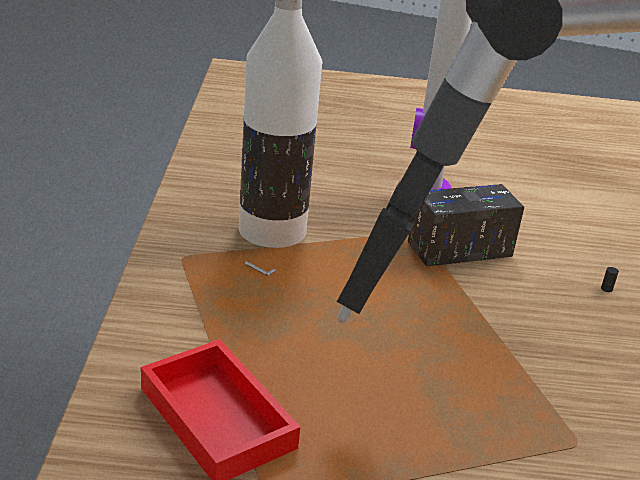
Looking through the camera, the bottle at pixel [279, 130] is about one hundred five centimetres away.
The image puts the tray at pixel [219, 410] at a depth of eighty-eight centimetres.
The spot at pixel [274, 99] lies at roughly one hundred three centimetres from the camera.
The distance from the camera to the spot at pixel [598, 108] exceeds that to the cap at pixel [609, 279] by fifty-one centimetres.
